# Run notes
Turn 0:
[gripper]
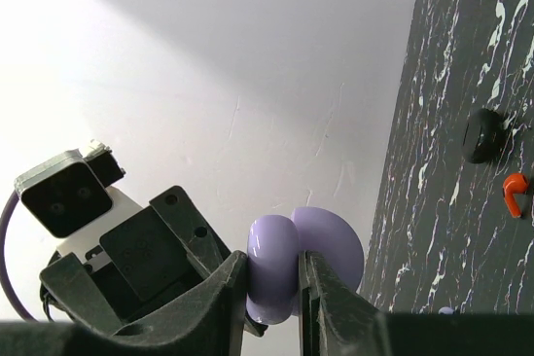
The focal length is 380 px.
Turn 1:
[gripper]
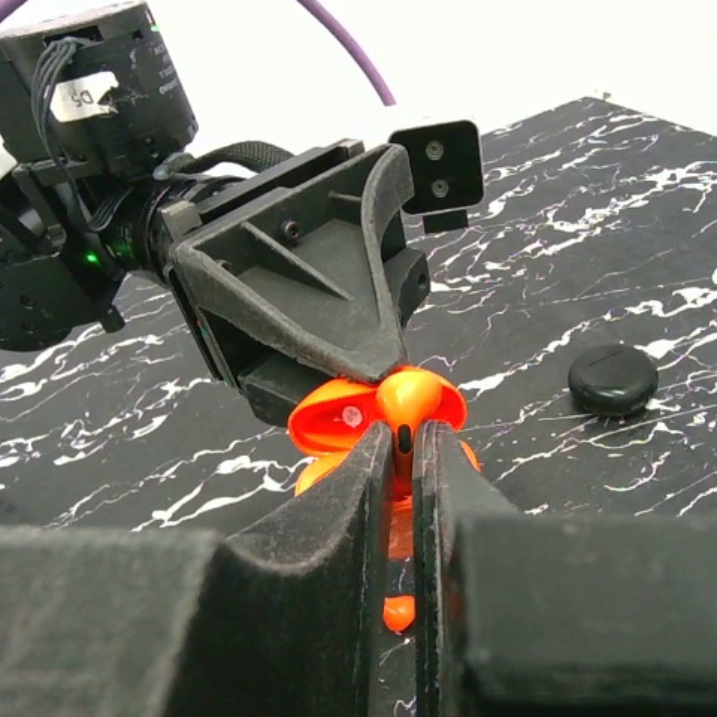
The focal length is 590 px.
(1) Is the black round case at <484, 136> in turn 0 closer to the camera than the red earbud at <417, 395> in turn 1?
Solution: no
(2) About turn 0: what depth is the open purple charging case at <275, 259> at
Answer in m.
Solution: 0.140
